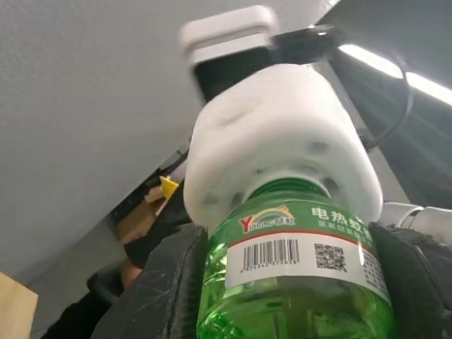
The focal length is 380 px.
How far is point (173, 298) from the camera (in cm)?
6.7
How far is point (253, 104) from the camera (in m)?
0.11
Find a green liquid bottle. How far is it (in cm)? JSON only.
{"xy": [297, 313], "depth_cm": 7.2}
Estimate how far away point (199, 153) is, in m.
0.11
